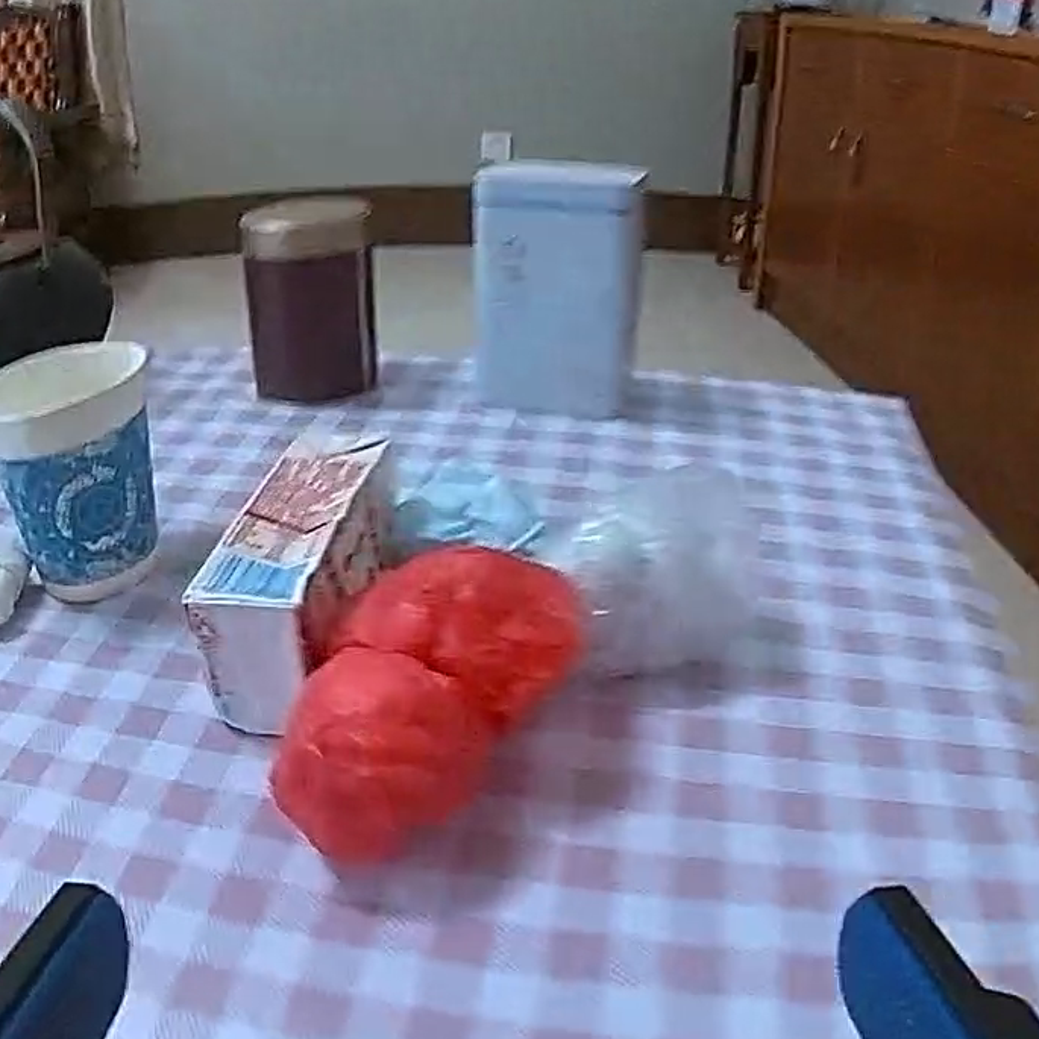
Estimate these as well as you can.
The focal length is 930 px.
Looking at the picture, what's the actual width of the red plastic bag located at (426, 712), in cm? 5.3
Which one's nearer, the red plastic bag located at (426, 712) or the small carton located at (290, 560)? red plastic bag
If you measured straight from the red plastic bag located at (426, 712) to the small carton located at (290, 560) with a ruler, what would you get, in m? 0.074
